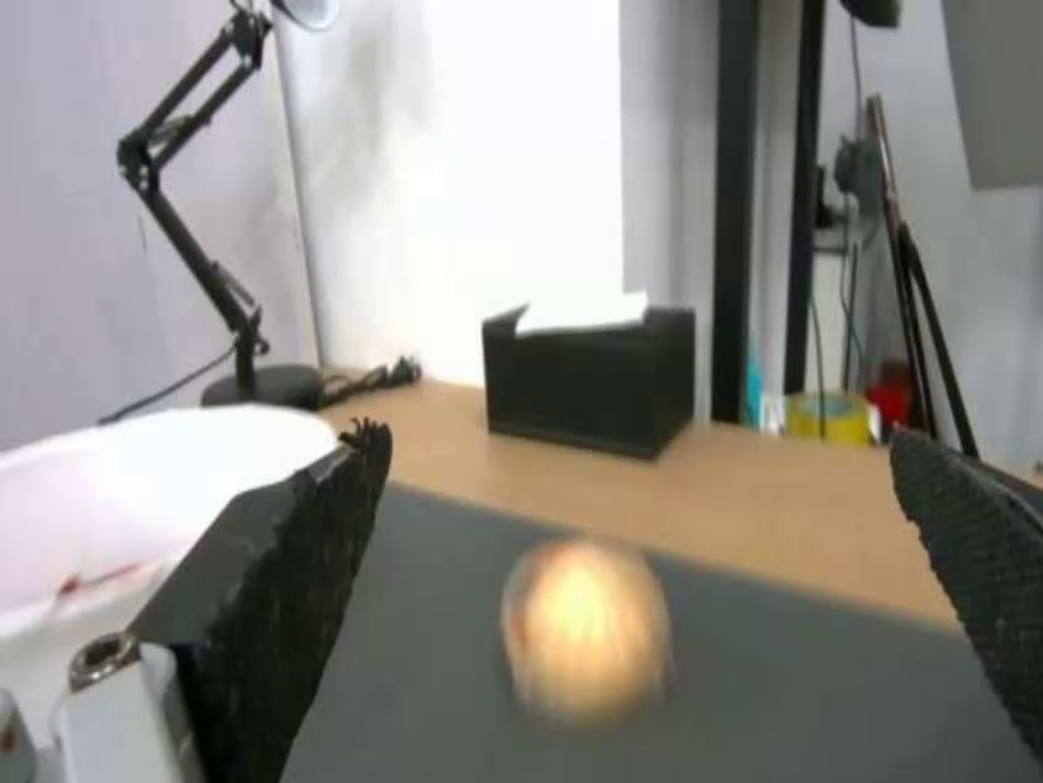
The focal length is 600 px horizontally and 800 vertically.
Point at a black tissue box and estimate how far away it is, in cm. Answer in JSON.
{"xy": [591, 377], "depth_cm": 59.6}
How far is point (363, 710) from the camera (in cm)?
32.9
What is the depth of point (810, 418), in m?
0.90
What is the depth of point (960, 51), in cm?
151.9
